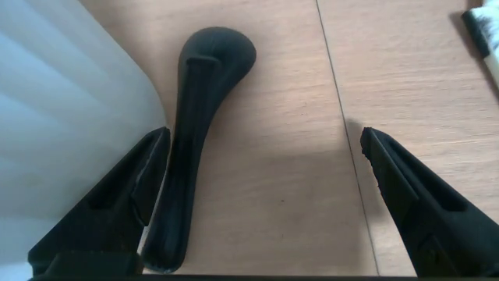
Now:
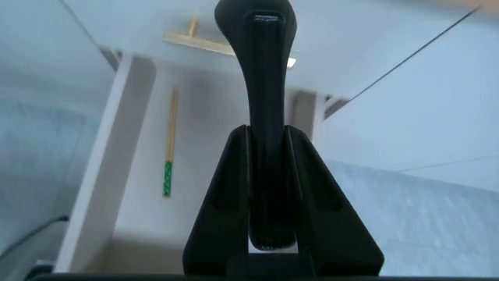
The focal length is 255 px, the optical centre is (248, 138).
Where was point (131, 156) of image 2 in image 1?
out of view
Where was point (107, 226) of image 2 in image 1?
out of view
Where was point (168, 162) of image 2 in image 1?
out of view
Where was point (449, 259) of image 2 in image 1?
out of view
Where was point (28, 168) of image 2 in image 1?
out of view
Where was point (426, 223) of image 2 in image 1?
out of view
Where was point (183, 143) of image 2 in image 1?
out of view
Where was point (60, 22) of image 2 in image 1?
out of view
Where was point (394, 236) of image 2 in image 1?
out of view
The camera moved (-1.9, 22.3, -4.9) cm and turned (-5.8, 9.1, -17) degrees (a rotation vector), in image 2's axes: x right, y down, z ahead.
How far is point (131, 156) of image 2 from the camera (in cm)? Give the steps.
Same point in image 1: out of view, so can't triangulate
Depth by eye: about 50.8 cm
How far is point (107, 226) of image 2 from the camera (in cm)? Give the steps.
Same point in image 1: out of view, so can't triangulate
Depth by eye: about 45.4 cm
